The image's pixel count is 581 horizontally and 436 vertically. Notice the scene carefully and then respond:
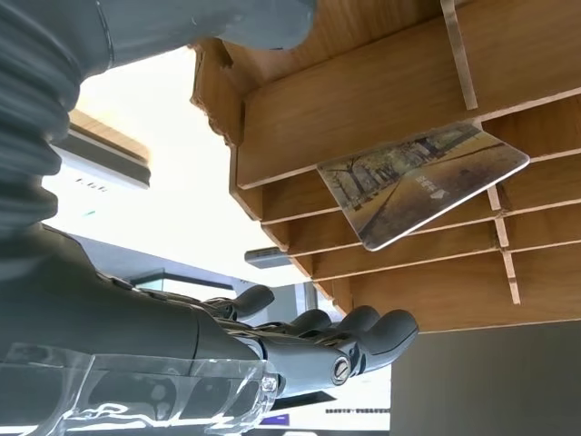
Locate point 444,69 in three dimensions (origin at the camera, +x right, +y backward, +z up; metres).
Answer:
(0.057, -0.140, 0.055)

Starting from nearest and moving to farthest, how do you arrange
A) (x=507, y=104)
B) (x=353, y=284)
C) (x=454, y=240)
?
(x=507, y=104), (x=454, y=240), (x=353, y=284)

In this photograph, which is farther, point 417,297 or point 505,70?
point 417,297

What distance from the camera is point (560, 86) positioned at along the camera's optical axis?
11.8 cm

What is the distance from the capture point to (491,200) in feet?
0.502

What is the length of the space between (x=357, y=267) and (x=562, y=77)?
0.400 feet

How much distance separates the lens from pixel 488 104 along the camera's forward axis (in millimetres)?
126

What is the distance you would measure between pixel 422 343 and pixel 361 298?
10.2 centimetres

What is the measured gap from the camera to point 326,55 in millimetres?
173

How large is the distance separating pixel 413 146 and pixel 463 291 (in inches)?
4.80

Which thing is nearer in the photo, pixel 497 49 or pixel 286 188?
pixel 497 49

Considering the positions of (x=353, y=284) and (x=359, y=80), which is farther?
(x=353, y=284)

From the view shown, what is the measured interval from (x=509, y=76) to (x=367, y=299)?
0.158m

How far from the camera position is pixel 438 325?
21.9cm

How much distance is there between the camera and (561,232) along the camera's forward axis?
0.161 m

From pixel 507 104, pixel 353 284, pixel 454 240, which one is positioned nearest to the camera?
pixel 507 104

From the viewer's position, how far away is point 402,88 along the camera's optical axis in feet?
0.479

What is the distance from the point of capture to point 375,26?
0.160 m

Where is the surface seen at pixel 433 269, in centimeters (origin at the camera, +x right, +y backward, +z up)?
(8.8, -23.3, -3.1)

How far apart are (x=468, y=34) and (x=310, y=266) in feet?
0.434

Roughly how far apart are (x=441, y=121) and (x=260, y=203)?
0.091 metres

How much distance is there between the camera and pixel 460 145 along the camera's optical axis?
125mm

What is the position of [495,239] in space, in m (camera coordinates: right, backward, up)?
(0.095, -0.173, -0.010)
